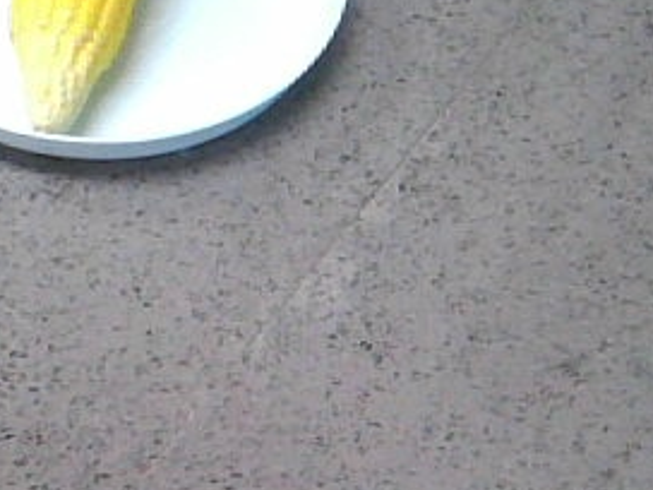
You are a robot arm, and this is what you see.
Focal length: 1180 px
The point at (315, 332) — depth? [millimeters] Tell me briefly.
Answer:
374mm from the camera.
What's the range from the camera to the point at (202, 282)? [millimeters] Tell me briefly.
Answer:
I'd estimate 377mm.
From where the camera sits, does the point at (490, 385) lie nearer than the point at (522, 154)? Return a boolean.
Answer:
true
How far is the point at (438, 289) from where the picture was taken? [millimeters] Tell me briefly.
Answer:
It's 393mm away.
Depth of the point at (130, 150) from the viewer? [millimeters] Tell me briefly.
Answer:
The camera is 385mm from the point at (130, 150).
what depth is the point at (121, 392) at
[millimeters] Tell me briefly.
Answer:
That's 348mm.
